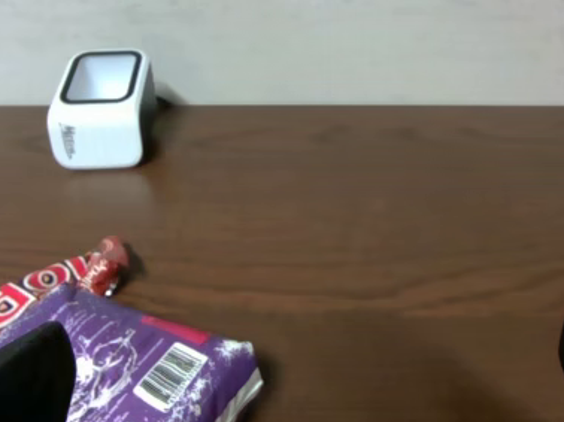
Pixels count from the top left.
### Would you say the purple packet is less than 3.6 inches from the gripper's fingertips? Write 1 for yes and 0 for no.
0

